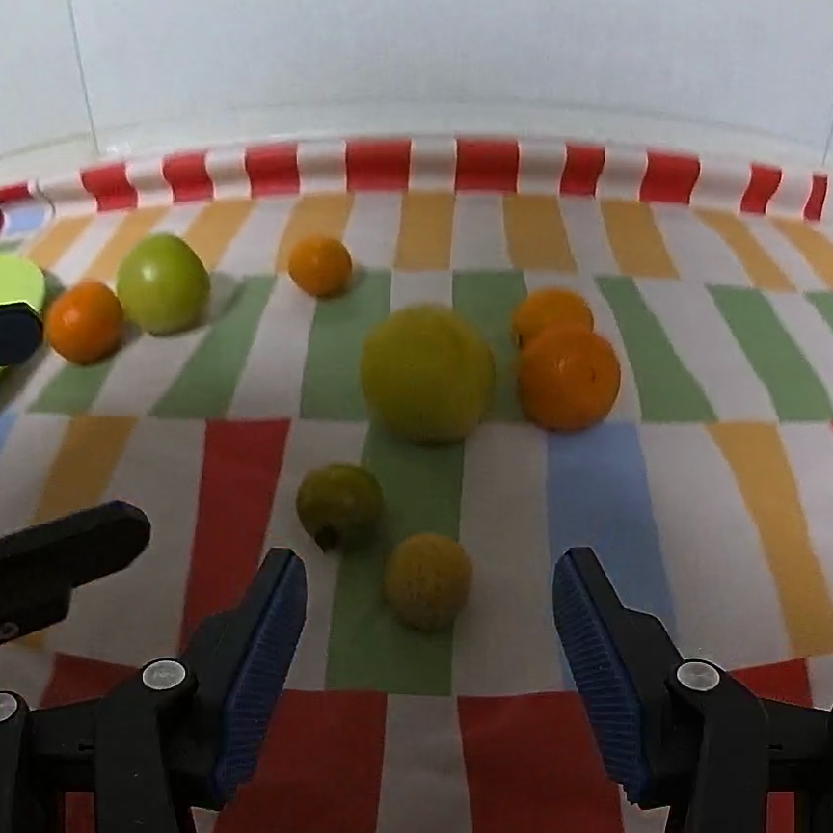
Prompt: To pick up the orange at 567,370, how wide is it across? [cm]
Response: That'd be about 3.9 cm.

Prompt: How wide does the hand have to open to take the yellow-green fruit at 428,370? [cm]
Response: About 5.0 cm.

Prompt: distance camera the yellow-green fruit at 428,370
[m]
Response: It's about 0.202 m away.

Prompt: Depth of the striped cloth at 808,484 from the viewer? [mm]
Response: The camera is 208 mm from the striped cloth at 808,484.

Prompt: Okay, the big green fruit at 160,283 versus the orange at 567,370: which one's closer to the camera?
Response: Pretty sure it's the orange.

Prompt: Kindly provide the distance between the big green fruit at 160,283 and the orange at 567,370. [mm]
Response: My estimate is 188 mm.

